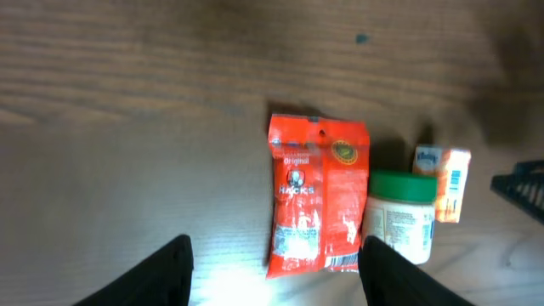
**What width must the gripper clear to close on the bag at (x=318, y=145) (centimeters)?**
9.1 cm

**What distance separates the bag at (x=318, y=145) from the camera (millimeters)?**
275 mm

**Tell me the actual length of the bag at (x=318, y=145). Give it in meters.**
0.153 m

